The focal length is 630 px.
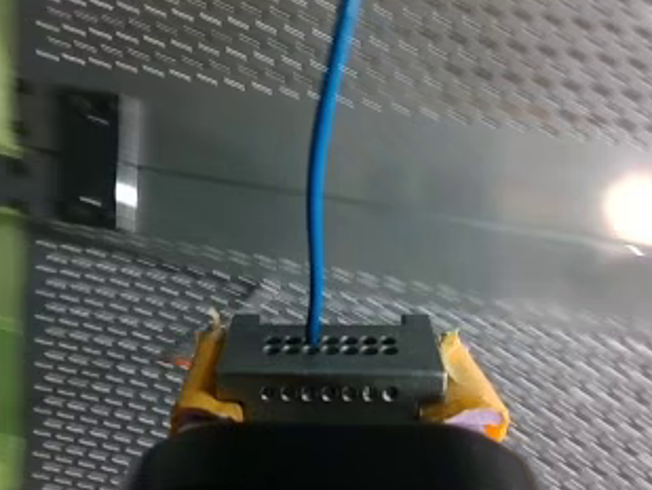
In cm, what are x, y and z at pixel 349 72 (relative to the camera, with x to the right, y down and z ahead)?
(1.6, -12.1, 45.2)

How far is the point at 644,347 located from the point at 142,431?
39.5 centimetres

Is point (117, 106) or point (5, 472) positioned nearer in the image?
point (117, 106)

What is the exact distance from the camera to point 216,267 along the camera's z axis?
0.49 metres

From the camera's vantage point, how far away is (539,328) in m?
0.47

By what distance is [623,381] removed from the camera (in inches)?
18.51

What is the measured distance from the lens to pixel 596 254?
0.46m

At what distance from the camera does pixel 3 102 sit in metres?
0.48

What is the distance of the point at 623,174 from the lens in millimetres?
446

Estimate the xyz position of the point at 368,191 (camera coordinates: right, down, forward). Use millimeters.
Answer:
(31, -39, 466)

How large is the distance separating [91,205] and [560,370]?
37.4 centimetres

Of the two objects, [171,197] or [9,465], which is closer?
[171,197]

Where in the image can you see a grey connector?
(330, 347)

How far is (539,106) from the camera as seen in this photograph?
44.4 cm

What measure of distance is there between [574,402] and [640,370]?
5.2cm

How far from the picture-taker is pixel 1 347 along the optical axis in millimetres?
519

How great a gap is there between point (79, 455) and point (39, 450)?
0.04 m
